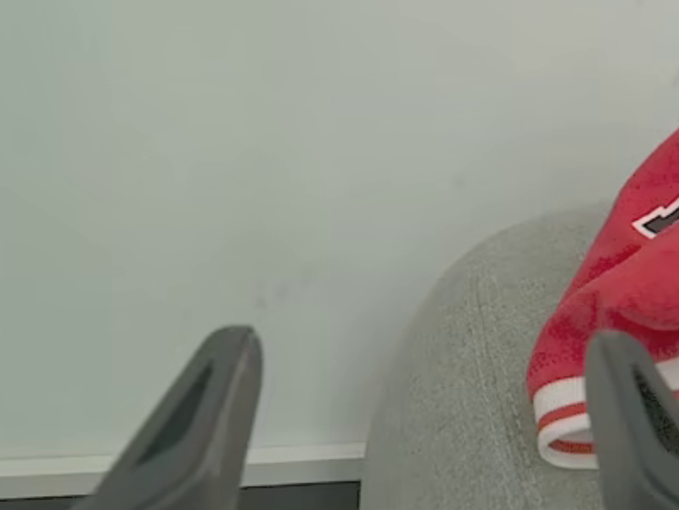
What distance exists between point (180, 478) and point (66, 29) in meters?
0.385

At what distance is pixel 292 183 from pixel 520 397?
9.89 inches

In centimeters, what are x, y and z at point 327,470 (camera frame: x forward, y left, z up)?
(57.7, 0.9, -15.2)

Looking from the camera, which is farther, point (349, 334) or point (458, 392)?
point (349, 334)

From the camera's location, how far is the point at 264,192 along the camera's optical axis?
1.557ft

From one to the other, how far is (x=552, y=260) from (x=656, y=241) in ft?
0.340

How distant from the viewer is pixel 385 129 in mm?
456

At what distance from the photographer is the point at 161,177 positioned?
0.469m

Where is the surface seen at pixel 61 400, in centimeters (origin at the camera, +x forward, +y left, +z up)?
(54.9, 17.9, -9.5)

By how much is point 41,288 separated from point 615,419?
464mm

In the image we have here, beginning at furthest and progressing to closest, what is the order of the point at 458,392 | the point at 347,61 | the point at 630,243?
the point at 347,61, the point at 458,392, the point at 630,243

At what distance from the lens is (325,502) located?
59.5cm

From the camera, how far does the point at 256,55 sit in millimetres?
434

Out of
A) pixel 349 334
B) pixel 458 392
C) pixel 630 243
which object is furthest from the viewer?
pixel 349 334

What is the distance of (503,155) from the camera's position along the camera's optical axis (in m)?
0.465

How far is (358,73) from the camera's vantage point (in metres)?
0.440

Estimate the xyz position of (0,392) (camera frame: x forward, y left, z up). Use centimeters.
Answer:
(54.2, 21.4, -8.8)

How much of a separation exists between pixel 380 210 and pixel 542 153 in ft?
0.326

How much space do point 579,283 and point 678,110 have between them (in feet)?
0.882

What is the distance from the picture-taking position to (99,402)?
0.550 meters

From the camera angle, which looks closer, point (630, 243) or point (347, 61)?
point (630, 243)

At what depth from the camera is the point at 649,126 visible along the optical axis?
0.457 meters

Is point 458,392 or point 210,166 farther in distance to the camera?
point 210,166
